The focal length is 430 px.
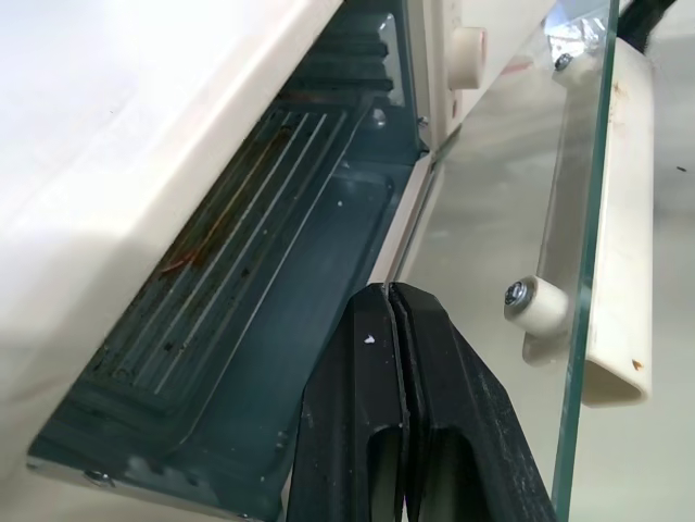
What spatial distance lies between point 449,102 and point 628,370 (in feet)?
0.789

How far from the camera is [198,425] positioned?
0.727 feet

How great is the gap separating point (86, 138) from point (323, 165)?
0.527ft

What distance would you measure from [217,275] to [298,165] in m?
0.081

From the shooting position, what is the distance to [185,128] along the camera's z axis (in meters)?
0.095

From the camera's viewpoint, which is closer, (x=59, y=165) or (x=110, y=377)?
(x=59, y=165)

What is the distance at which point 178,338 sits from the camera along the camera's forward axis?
0.211 meters

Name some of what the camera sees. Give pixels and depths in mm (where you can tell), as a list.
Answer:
- door (501, 208)
- sausage tray (235, 272): 226 mm

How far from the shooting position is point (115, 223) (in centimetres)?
8.1

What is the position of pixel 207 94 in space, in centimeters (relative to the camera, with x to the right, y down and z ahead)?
(-3.3, -4.0, 10.2)

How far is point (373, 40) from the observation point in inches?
9.92

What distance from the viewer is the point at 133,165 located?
0.296 feet

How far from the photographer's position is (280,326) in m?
0.266

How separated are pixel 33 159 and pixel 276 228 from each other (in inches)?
5.66

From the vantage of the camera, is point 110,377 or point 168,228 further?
point 110,377

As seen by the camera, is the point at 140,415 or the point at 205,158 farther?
the point at 140,415

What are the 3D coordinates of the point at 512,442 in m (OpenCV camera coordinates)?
(0.023, 0.025, 0.060)

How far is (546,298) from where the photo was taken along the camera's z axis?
10.4 cm
